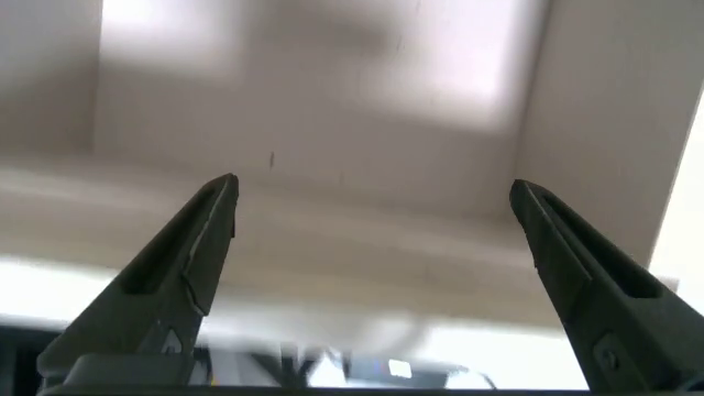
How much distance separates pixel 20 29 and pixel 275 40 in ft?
0.478

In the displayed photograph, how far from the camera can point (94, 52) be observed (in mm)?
250

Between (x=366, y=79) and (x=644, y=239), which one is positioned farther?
(x=366, y=79)

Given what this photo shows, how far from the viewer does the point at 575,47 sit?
0.802ft

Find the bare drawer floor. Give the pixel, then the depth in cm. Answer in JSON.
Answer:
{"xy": [308, 121], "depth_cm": 28.0}

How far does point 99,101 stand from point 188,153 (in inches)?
2.84

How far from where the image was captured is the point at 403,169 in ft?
0.960

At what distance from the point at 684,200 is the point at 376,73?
0.661 feet

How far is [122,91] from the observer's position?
26.2 centimetres

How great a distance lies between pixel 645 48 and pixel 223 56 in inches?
10.39

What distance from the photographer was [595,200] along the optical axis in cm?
20.4

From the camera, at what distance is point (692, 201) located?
0.161m

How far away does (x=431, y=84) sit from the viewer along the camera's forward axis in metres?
0.284

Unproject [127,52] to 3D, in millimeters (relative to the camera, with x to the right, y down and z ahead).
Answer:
(-160, -104, 257)

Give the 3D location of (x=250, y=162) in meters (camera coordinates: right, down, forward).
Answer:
(-0.078, -0.027, 0.280)

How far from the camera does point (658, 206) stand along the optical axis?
0.551 feet

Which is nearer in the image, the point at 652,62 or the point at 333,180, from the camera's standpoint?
the point at 652,62
